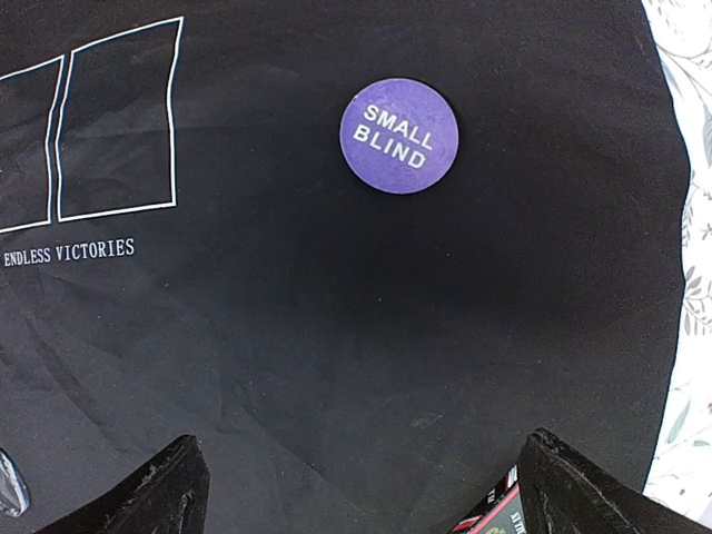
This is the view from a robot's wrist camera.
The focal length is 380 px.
Input: The purple small-blind disc seen at column 398, row 127 — how far ahead of the fingertips along the approach axis?
Output: 89 millimetres.
Input: State the lateral offset of the purple small-blind disc seen at column 398, row 127 with respect to the gripper tips.
Output: Right by 15 millimetres.
Input: Determine, in the wrist camera frame, whether the TCP must shift up or down to point straight at the purple small-blind disc seen at column 398, row 127.
Output: Up.
